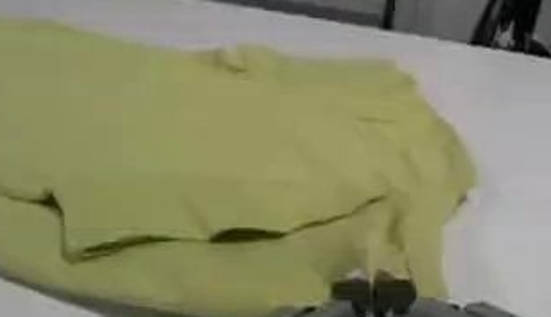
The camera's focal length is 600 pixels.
How far away does point (507, 24) sit from the point where this was shot? I need it in cm.
Answer:
113.5 cm, roughly.
Please compare point (151, 154) and point (349, 262) and say which is nearer to the camera.
Answer:
I'd say point (349, 262).
What's the distance from my viewpoint to point (87, 137)? I need it in cm.
Answer:
Around 40.8 cm.
Which sits further from the lens, point (306, 210) or point (173, 106)?
Answer:
point (173, 106)
Tell me the distance between the camera and point (130, 257). I need it in cm.
Answer:
Its depth is about 30.2 cm.
Taking depth into account, what's the distance between point (507, 24) and point (349, 262)? I need it in cm.
Answer:
Somewhere around 98.6 cm.
Kindly provide the distance between point (306, 210) and point (87, 137). I need it in cm.
Answer:
Roughly 16.1 cm.
Distance between point (130, 257) and point (151, 154) please
I need it in cm.
Answer:
approx 10.3 cm
